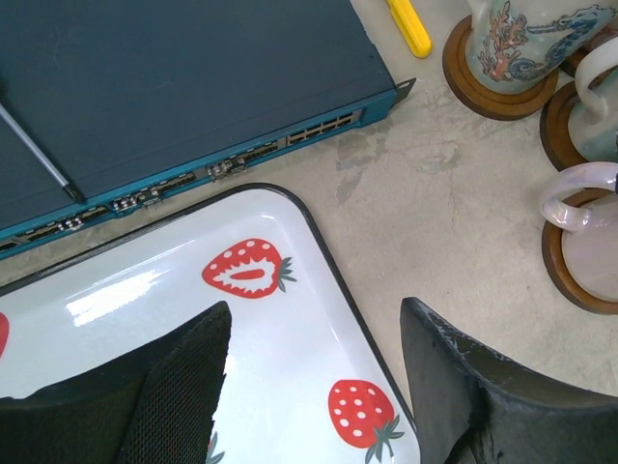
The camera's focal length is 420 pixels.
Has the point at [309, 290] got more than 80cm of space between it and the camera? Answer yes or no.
no
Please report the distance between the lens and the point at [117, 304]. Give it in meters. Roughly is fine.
about 0.31m
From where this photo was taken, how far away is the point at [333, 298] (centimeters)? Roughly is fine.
about 32cm
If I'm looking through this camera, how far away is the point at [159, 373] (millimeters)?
about 87mm
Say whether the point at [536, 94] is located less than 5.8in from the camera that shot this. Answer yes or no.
no
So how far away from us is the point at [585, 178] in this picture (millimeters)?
about 256mm
